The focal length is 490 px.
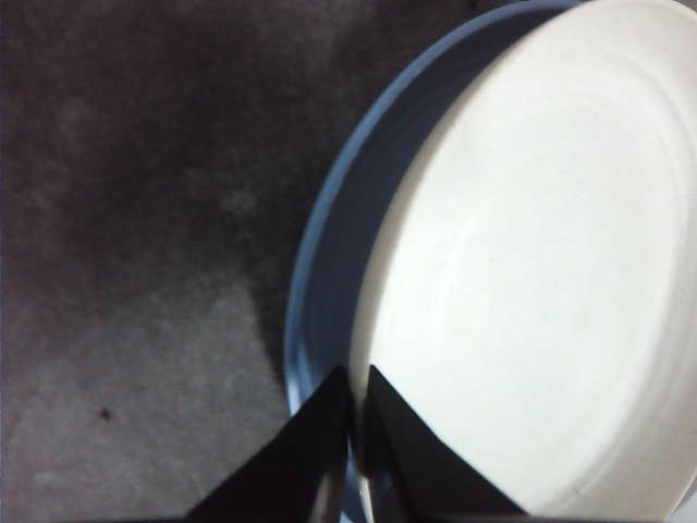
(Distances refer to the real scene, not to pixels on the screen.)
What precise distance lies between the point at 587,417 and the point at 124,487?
0.597ft

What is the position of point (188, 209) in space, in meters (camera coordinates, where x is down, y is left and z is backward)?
(-0.015, 0.047, -0.138)

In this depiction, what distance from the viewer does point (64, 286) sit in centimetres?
12.8

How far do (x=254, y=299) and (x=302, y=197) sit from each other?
35mm

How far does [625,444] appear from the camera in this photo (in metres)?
0.22

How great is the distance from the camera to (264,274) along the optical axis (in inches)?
6.05

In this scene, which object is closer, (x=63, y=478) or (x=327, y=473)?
(x=327, y=473)

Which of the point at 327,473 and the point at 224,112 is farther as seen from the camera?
the point at 224,112

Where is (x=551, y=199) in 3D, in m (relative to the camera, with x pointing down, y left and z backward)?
(-0.020, -0.064, -0.163)

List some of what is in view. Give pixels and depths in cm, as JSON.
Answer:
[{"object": "white plate", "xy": [545, 274], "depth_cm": 17.6}, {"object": "blue plate", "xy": [328, 241], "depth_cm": 15.9}]

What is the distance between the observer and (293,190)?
5.99 inches

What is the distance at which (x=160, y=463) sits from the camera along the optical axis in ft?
0.50

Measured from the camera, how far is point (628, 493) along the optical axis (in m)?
0.21

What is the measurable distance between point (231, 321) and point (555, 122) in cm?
11.5

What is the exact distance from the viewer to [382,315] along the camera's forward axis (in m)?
0.13

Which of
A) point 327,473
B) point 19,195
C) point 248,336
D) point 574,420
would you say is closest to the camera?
point 327,473

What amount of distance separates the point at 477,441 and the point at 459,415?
18mm

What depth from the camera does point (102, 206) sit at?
128 millimetres
